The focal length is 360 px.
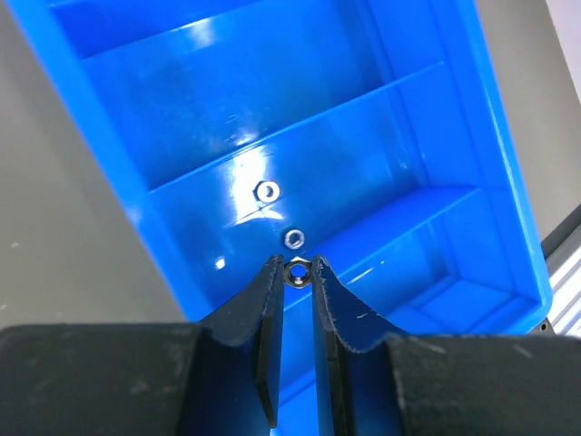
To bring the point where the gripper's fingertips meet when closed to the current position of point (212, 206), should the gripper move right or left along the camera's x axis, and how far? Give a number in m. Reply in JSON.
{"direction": "left", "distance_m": 0.053}

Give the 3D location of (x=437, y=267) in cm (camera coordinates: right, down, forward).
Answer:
(11.7, 4.0, 29.1)

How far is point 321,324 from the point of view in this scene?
80mm

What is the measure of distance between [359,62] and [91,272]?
222mm

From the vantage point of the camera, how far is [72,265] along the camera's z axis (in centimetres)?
20.0

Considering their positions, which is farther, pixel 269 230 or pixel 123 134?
pixel 269 230

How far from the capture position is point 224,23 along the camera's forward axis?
0.707 ft

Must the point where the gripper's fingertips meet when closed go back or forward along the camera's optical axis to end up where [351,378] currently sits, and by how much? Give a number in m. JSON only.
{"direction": "back", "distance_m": 0.099}

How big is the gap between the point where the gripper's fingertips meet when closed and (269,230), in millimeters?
91

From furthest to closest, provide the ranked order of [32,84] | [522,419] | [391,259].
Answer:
[391,259] > [32,84] > [522,419]

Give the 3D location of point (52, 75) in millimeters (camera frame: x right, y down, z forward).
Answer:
(-85, -50, 122)

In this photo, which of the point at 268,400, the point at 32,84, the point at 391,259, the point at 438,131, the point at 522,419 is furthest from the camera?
the point at 391,259

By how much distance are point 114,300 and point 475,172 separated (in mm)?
235

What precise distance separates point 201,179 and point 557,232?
1.141 feet

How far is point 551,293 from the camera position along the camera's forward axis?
0.23 m

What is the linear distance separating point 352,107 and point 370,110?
15mm

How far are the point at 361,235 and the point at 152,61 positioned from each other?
165mm

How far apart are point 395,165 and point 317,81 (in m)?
0.09

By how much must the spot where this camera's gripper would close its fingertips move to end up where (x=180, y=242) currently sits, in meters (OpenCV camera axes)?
(-0.071, -0.005, 0.066)

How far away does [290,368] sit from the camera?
253 millimetres

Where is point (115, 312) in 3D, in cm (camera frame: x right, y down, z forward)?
(-10.7, 5.6, 21.1)

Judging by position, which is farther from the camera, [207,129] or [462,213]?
[462,213]

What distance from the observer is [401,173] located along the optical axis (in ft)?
0.89

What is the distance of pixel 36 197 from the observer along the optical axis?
0.19 metres

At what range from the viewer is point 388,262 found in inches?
10.85

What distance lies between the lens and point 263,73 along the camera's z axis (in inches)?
8.95

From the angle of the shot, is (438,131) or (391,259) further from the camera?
(391,259)
